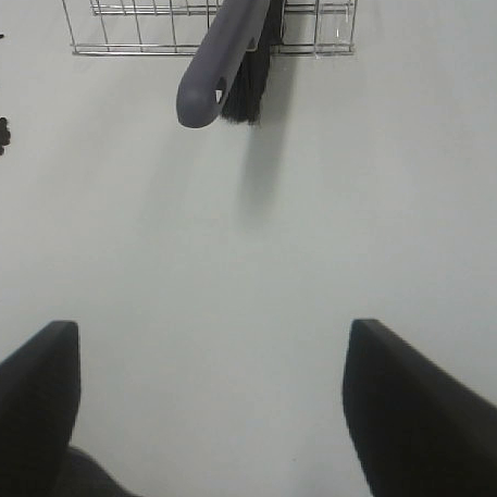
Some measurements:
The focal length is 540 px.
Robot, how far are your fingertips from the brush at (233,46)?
~0.283 m.
